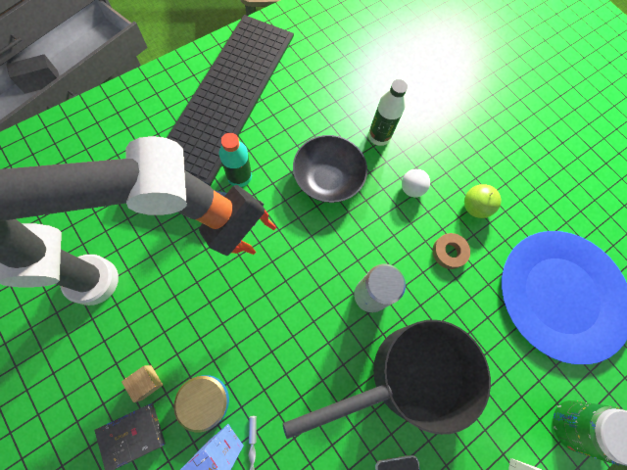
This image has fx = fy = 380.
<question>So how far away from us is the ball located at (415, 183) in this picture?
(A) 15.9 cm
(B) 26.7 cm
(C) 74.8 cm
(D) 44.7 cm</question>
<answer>(C) 74.8 cm</answer>
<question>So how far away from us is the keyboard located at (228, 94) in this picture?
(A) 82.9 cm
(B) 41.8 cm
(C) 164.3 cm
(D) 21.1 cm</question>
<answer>(A) 82.9 cm</answer>
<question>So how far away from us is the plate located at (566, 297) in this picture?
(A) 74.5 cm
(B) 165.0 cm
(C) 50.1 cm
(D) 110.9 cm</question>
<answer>(A) 74.5 cm</answer>
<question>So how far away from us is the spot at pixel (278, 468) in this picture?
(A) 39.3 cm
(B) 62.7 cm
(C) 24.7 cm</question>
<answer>(B) 62.7 cm</answer>
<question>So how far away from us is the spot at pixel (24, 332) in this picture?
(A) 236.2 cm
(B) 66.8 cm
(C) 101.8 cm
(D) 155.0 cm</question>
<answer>(B) 66.8 cm</answer>
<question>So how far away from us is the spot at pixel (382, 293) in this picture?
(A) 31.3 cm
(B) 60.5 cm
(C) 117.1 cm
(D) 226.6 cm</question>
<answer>(B) 60.5 cm</answer>
